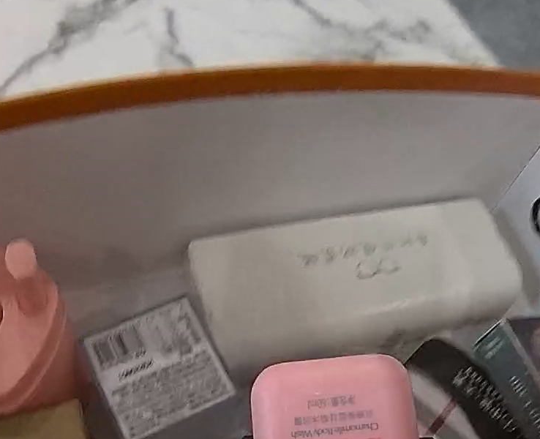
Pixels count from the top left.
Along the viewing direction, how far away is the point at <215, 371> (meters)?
Roughly 0.182 meters from the viewpoint.
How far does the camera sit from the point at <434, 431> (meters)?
It's about 0.203 meters away.
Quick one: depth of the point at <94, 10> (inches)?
The camera is 15.4 inches from the point at <94, 10>.
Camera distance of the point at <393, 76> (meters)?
Depth: 0.193 meters.
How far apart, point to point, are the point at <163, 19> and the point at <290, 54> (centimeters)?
Roughly 10.1 centimeters in a straight line.
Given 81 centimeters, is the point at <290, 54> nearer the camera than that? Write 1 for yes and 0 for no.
1
